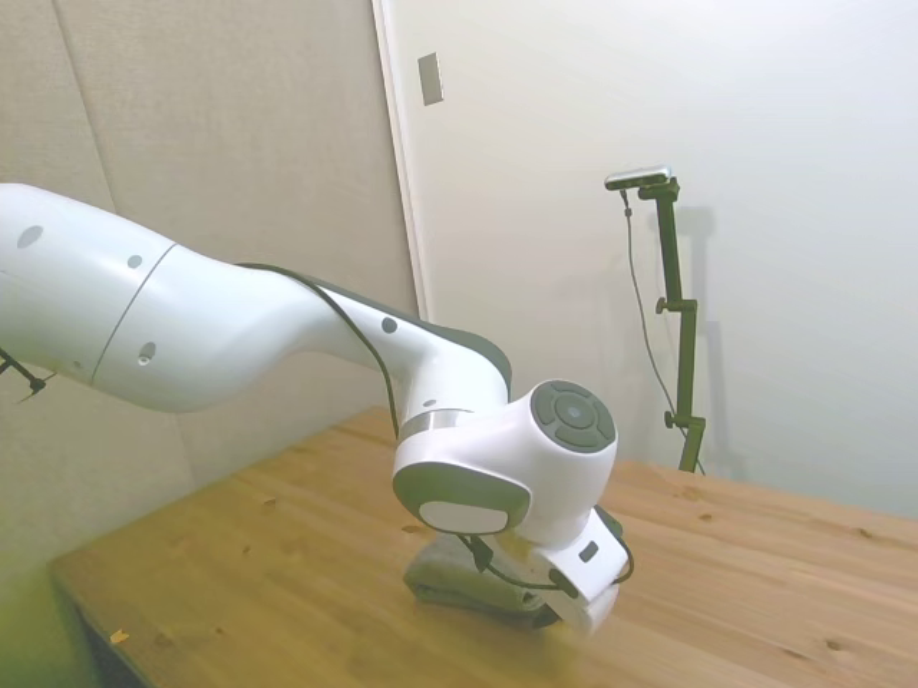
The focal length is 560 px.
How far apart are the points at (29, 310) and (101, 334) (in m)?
0.038
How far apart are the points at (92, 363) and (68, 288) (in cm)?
4.6
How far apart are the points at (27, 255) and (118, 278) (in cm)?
4.5
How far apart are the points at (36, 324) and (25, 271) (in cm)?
3.0
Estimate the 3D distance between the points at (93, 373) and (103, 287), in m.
0.056
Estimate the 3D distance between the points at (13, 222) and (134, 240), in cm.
5.9
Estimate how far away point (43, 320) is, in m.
0.322
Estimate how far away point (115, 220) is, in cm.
35.5
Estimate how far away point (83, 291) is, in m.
0.324
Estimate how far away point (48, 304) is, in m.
0.320
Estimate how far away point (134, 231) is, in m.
0.356
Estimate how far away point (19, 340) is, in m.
0.327
